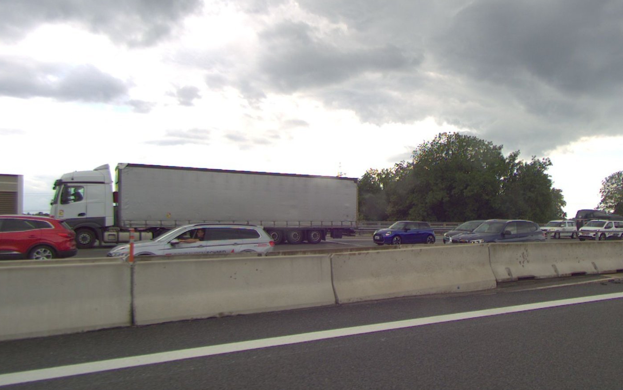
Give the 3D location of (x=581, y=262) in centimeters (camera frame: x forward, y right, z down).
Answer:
(1076, 694, 166)

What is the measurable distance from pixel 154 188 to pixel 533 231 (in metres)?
18.0

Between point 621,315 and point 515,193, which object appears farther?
point 515,193

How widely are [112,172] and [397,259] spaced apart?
17.7 metres

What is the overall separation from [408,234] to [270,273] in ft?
63.9

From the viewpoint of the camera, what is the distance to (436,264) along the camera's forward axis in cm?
861

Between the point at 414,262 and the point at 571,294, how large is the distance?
302 cm

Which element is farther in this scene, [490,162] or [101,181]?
[490,162]

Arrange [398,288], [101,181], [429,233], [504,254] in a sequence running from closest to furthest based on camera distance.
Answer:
1. [398,288]
2. [504,254]
3. [101,181]
4. [429,233]

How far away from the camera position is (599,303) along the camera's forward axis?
7.11m

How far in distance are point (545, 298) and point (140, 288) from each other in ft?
22.1

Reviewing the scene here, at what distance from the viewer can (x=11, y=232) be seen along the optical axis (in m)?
13.8

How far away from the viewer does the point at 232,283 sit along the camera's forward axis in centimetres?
661

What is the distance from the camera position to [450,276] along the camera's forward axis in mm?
8598

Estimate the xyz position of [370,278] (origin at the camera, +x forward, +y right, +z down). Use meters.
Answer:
(7.76, 1.07, 1.45)

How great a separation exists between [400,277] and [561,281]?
425 cm

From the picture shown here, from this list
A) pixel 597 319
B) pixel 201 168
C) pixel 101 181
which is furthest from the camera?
pixel 201 168

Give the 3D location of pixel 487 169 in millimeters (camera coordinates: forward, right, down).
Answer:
(72143, 29671, -4117)

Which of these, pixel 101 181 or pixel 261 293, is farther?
pixel 101 181

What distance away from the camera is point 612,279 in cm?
989

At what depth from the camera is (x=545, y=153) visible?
7383 cm

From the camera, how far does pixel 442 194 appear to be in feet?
249

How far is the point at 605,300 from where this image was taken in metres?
7.54
